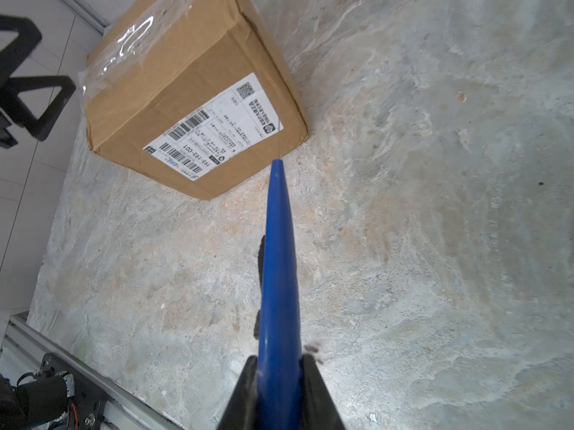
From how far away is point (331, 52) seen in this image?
1.092 ft

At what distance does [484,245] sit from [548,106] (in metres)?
0.12

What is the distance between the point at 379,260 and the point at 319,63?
253mm

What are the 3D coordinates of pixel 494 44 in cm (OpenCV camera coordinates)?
(20.0, -15.3, 25.8)

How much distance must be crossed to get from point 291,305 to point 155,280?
36.3 centimetres

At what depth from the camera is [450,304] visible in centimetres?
21.8

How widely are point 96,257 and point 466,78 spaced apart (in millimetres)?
612

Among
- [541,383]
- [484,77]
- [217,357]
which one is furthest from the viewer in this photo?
[217,357]

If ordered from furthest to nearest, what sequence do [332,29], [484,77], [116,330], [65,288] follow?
[65,288] > [116,330] > [332,29] > [484,77]

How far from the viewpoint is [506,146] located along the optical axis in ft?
0.76

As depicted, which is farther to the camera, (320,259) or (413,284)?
(320,259)

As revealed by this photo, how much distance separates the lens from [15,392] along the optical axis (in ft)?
1.05

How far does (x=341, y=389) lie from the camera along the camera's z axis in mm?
234

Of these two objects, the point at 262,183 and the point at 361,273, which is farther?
the point at 262,183

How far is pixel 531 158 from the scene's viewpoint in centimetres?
22.4

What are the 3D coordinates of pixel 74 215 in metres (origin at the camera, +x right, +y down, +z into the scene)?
(-0.468, 0.002, 0.509)

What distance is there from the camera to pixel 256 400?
0.211ft

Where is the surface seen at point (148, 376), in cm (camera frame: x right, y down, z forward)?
(-20.5, 22.2, 33.1)

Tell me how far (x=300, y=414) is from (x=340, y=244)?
0.21 m

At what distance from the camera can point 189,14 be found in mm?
190

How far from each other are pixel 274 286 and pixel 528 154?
0.874 ft

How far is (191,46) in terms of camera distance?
0.608ft

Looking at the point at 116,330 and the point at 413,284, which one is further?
the point at 116,330
